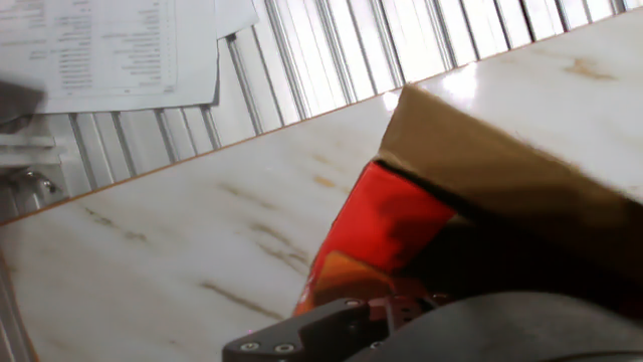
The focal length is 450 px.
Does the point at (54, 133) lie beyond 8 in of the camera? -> Yes.
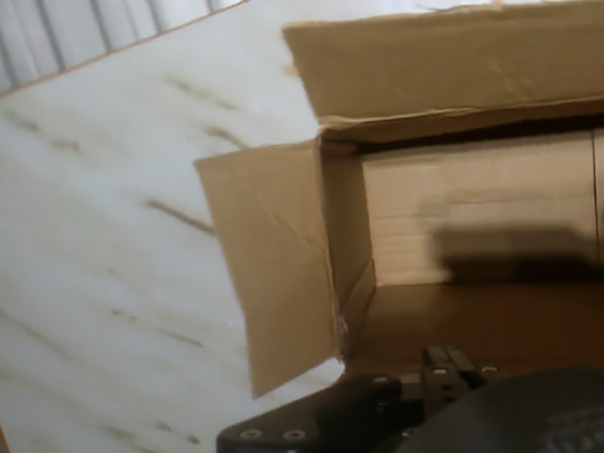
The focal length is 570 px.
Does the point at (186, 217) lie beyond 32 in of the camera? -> No.
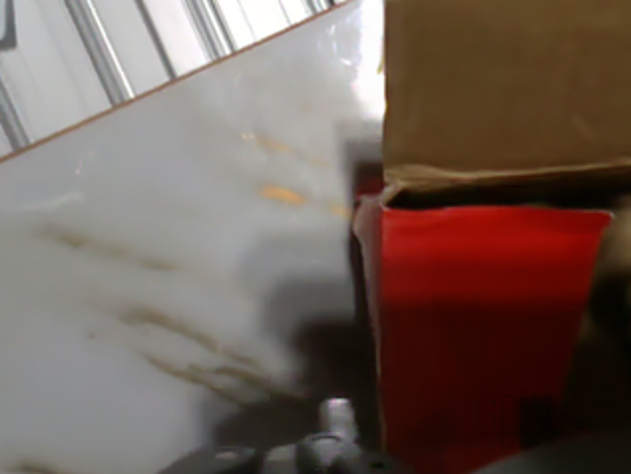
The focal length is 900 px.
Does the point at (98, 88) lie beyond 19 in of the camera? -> No.
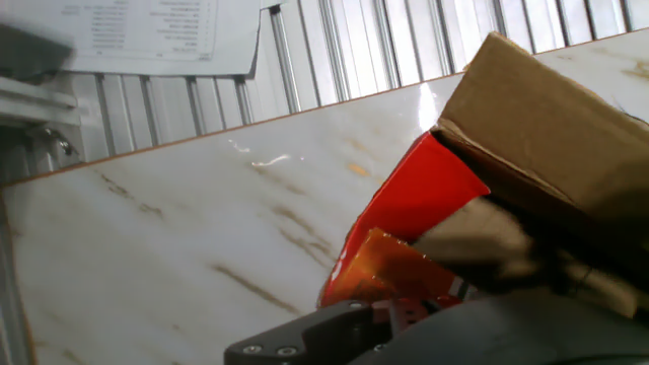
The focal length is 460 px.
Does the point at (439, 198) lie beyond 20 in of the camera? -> No.
